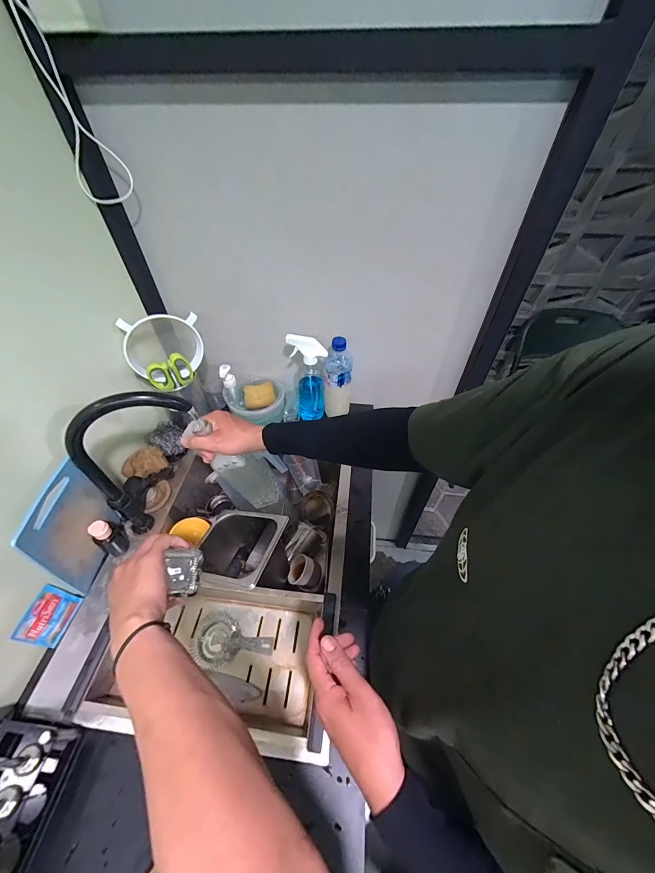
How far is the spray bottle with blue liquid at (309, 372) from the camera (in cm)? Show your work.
Opposite edges: (304, 336), (315, 420)
Actual size ≈ 20.9 cm
Apparent size = √((315 − 304)² + (420 − 336)²) = 85 px
Focal length ≈ 320 px
Depth = focal length × actual size / apparent size = 320 × 20.9 / 85 = 78.7 cm
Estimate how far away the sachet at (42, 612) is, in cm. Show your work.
Opposite edges: (63, 589), (30, 645)
Actual size ≈ 10.5 cm
Apparent size = √((63 − 30)² + (645 − 589)²) = 65 px
Depth = focal length × actual size / apparent size = 320 × 10.5 / 65 = 51.7 cm
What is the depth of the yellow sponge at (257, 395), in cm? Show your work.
Opposite edges: (243, 396), (276, 396)
Actual size ≈ 8.5 cm
Apparent size = 276 − 243 = 33 px
Depth = focal length × actual size / apparent size = 320 × 8.5 / 33 = 82.4 cm
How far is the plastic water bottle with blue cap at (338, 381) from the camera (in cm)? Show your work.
Opposite edges: (338, 336), (338, 416)
Actual size ≈ 19.5 cm
Apparent size = 416 − 336 = 80 px
Depth = focal length × actual size / apparent size = 320 × 19.5 / 80 = 78.0 cm
